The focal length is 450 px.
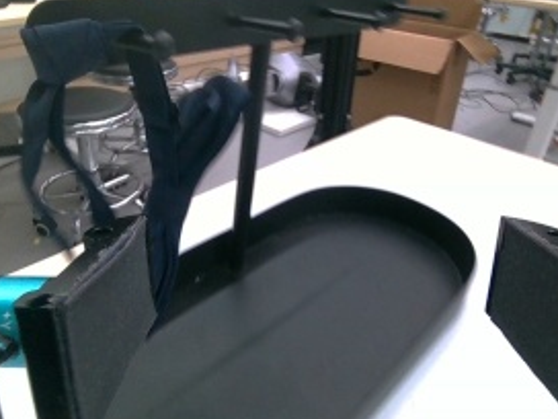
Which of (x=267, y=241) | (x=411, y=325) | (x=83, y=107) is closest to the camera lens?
(x=411, y=325)

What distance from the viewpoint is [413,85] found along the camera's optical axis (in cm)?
201.7

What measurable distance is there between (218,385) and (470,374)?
0.489 ft

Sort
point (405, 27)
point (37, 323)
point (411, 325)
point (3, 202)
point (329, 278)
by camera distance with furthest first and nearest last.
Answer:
point (405, 27), point (3, 202), point (329, 278), point (411, 325), point (37, 323)

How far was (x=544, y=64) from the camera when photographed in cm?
327.3

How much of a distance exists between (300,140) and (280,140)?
0.347 ft

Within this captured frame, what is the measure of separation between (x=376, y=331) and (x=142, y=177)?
153.4 cm

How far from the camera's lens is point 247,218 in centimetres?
31.0

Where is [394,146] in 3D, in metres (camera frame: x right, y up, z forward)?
(0.152, 0.082, 0.588)

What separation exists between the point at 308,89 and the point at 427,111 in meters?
0.76

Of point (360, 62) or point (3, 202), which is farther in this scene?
point (360, 62)

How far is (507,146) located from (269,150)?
1.27m

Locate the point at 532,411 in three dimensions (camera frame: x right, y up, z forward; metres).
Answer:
(0.140, -0.112, 0.243)

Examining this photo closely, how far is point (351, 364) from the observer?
0.862 ft

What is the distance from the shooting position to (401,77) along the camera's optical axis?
2035mm

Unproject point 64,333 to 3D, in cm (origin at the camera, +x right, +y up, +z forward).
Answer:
(-3.1, -1.8, 6.2)

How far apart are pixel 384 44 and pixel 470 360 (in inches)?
76.87

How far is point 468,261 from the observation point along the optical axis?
0.33 m

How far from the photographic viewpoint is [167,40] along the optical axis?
15.5cm

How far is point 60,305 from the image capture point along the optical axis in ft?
0.20

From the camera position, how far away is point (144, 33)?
171mm

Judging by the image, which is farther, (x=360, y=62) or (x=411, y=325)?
(x=360, y=62)

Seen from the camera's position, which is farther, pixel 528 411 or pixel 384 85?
pixel 384 85
